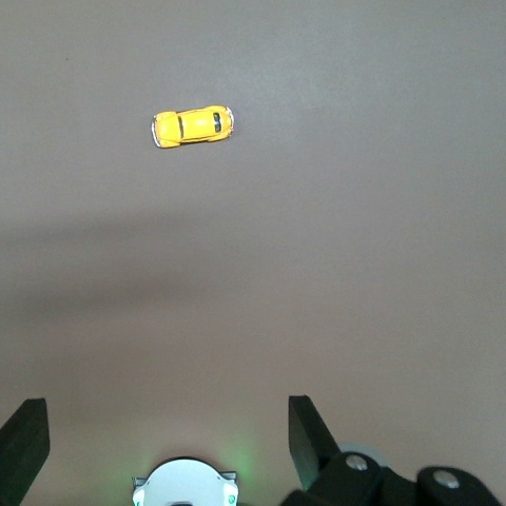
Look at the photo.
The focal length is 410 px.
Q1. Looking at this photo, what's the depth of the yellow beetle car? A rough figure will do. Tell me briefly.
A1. That's 56 cm.

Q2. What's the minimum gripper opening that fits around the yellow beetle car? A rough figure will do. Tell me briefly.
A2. Roughly 4 cm.

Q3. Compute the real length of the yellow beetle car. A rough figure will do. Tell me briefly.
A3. 12 cm or so.

